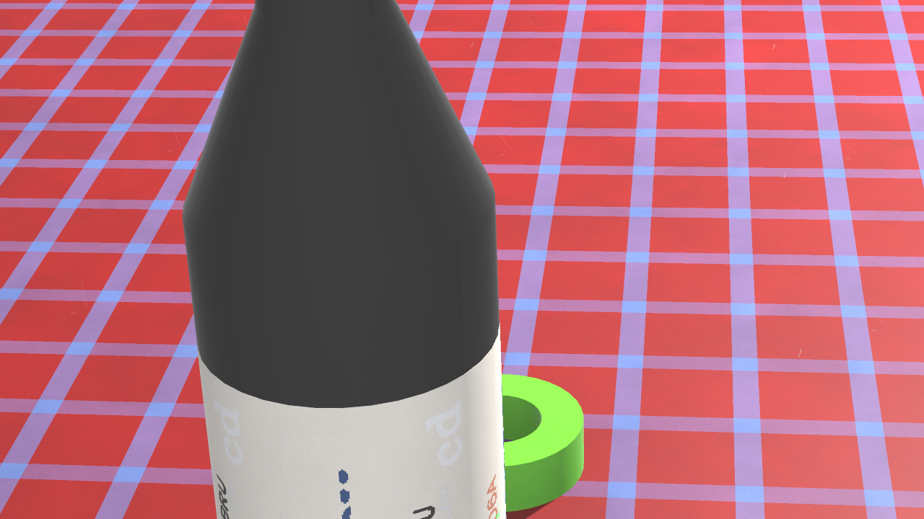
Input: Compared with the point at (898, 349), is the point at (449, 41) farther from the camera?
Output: Yes.
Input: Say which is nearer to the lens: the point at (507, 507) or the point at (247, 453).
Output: The point at (247, 453).
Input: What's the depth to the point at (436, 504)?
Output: About 47.4 cm.
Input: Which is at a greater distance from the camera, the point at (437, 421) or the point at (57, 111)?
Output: The point at (57, 111).
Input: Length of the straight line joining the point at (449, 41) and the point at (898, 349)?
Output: About 39.7 cm.
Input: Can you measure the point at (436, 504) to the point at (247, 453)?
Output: About 4.8 cm.
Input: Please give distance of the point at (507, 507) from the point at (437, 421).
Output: About 21.6 cm.
